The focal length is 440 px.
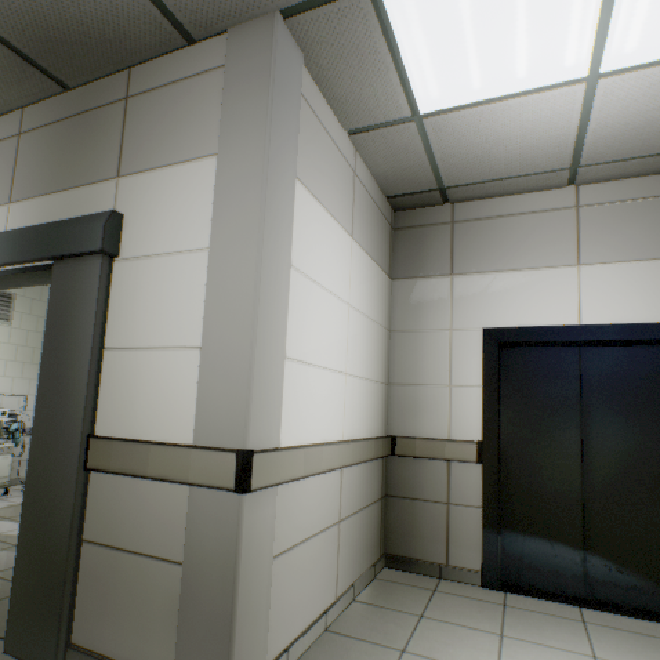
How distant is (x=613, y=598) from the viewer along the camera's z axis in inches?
127

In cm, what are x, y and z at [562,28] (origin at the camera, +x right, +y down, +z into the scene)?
(116, -150, 233)

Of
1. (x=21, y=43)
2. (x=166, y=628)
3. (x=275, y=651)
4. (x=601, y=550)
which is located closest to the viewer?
(x=166, y=628)

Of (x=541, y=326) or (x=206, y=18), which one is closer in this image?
(x=206, y=18)

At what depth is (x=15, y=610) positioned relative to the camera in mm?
2192

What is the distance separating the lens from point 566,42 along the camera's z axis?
2408mm

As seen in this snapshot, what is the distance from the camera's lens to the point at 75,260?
249cm

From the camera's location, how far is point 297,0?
223cm

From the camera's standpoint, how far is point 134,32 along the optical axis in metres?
2.44

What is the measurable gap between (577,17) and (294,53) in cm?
140

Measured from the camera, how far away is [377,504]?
12.1 ft

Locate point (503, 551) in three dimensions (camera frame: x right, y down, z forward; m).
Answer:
(1.42, 1.83, 3.55)

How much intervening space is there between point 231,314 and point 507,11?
1.97m

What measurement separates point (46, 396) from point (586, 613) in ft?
12.6

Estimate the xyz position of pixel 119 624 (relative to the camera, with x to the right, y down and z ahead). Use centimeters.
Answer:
(-101, 142, 201)

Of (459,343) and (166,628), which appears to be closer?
(166,628)

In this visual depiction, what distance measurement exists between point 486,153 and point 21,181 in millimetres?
3264

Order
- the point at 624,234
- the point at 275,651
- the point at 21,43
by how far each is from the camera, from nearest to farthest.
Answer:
1. the point at 275,651
2. the point at 21,43
3. the point at 624,234

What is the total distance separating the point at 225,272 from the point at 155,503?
3.80 ft

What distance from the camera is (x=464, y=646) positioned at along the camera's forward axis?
2507 millimetres

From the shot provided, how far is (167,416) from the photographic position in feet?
6.99

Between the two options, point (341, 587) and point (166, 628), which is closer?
point (166, 628)

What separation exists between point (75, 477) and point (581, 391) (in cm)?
361
